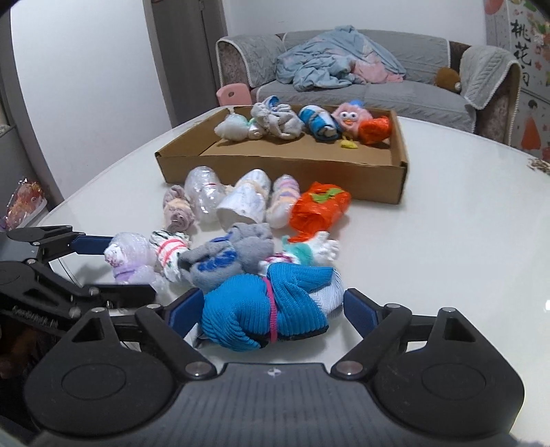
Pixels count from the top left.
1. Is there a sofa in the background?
Yes, there is.
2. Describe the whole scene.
A black gripper holds a bright blue knitted bundle with a pink band over a white table. Behind it is a pile of small, colorful rolled and wrapped items, and a shallow cardboard box holding more of them. A grey sofa with a blue blanket on it stands in the background.
3. Distance of the grey sock roll @ (230, 258) relative to the shallow cardboard box @ (275, 165)? (in cm)
around 13.5 centimetres
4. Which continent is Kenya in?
Kenya is in Africa.
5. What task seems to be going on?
Sorting small soft items with a cardboard box
